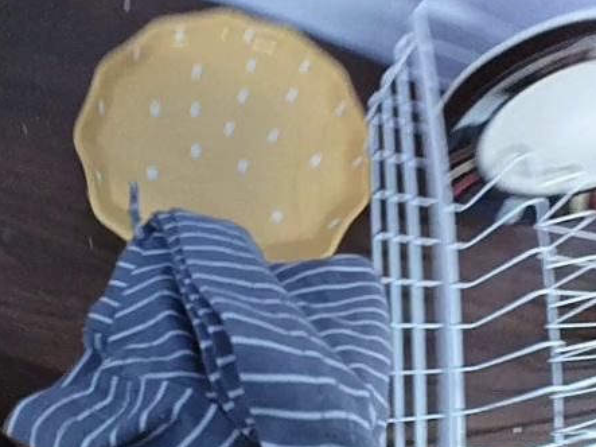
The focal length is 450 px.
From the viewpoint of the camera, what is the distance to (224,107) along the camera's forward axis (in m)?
0.293

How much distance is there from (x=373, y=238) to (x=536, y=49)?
0.542 ft

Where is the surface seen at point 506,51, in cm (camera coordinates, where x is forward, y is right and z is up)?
(20.5, 10.6, 9.0)

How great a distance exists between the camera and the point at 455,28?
0.310 meters

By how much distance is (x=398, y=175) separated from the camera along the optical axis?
1.057ft

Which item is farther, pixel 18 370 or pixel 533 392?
pixel 533 392

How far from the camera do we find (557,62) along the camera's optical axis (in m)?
0.195

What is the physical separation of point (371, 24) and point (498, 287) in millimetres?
235

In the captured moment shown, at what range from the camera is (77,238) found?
250 mm

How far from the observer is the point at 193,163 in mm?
277

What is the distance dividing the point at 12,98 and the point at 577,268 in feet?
1.596

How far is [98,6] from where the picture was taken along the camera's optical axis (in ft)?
0.960

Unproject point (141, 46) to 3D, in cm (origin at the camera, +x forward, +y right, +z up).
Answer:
(27.8, -10.6, 11.9)

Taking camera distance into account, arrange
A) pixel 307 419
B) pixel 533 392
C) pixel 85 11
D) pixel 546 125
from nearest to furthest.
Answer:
pixel 307 419, pixel 546 125, pixel 85 11, pixel 533 392

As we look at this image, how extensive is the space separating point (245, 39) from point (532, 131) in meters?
0.209

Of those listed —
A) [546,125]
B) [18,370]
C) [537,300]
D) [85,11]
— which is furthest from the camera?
[537,300]

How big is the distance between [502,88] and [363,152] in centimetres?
11.1

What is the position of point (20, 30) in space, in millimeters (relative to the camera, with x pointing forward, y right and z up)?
(269, -204, 140)

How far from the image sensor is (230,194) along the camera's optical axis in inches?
10.98

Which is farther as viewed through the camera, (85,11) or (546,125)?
(85,11)

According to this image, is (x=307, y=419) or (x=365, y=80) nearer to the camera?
(x=307, y=419)

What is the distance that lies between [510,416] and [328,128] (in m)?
0.266

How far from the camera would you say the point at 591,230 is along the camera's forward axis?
391 mm
